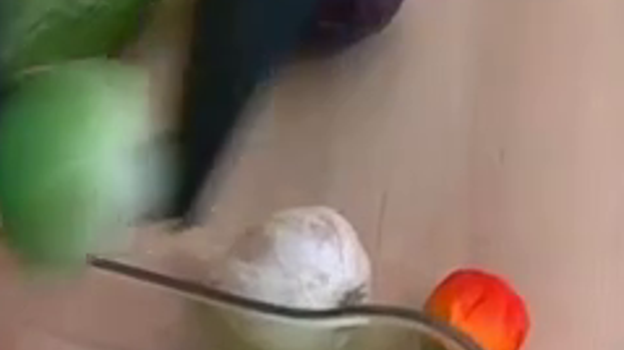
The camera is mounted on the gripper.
1. If a text caption were centered exactly between the tiny orange fruit at (479, 314) and the whitish garlic-looking bulb, on which side of the caption would the tiny orange fruit at (479, 314) be: left or right?
right
2. To set a cup down as far from the tiny orange fruit at (479, 314) as possible, which side of the image should it go on, right or left?
left
